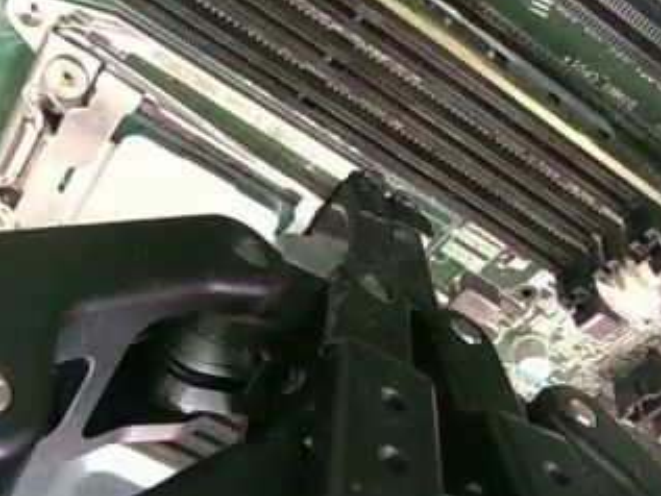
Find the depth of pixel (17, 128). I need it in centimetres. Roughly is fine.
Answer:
In camera coordinates, pixel (17, 128) has a depth of 18 centimetres.
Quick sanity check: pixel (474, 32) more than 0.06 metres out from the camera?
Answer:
Yes
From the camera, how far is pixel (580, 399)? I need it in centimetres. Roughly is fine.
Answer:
Measured from the camera, pixel (580, 399) is 12 centimetres away.
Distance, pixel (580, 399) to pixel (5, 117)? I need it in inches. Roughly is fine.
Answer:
The distance from pixel (580, 399) to pixel (5, 117) is 5 inches.
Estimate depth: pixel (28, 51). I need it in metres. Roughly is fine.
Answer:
Looking through the camera, pixel (28, 51) is about 0.17 metres away.
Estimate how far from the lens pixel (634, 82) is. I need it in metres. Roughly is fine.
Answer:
In camera coordinates, pixel (634, 82) has a depth of 0.16 metres.
